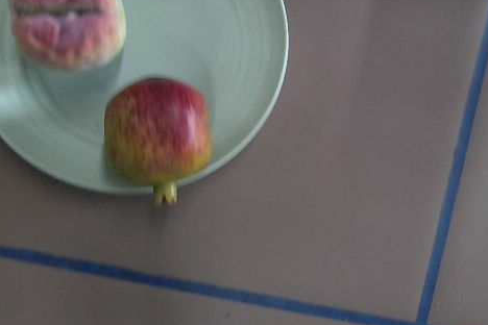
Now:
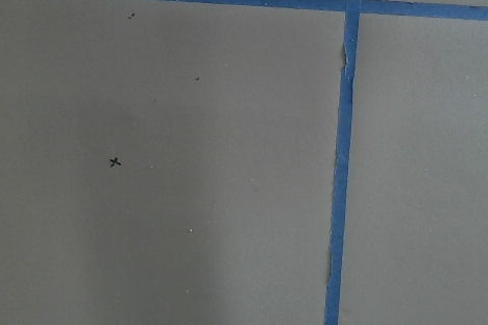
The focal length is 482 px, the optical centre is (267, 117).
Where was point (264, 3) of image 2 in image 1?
[344, 318]
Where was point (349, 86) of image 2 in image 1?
out of view
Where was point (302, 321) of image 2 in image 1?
out of view
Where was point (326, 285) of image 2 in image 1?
out of view
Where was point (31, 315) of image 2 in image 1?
out of view
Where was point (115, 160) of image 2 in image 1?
out of view
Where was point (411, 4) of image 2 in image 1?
out of view
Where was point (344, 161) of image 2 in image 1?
out of view
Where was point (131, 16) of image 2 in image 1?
[227, 316]
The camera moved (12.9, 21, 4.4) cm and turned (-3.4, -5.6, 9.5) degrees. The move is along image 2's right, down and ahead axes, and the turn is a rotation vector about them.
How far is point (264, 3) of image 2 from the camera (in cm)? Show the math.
Same point in image 1: (344, 318)
Lens distortion: small
With the camera's turn undone = (344, 318) rotated by (3.4, 5.6, -9.5) degrees = (421, 270)
Parallax in y = 270 - 3 = 267 px
Pixels from centre = 270 - 117 = 153 px
Depth = (focal length * move down - pixels from centre * move ahead) / parallax = (482 * 21 - 153 * 4.4) / 267 = (10122 - 673.2) / 267 = 9448.8 / 267 = 35.4 cm
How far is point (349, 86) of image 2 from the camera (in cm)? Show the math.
Same point in image 1: out of view, so can't triangulate
Depth ~ 35.6 cm
